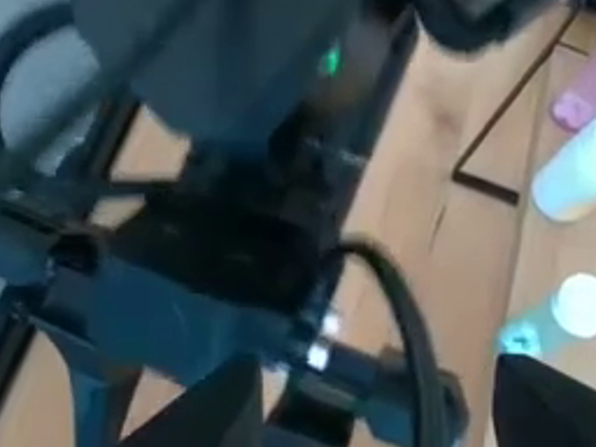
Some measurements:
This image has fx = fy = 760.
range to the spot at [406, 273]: 54 centimetres.
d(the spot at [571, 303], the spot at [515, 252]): 8 centimetres.
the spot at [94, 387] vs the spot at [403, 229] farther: The spot at [403, 229].
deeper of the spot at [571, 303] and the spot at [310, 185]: The spot at [571, 303].
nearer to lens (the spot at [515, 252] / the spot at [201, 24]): The spot at [201, 24].
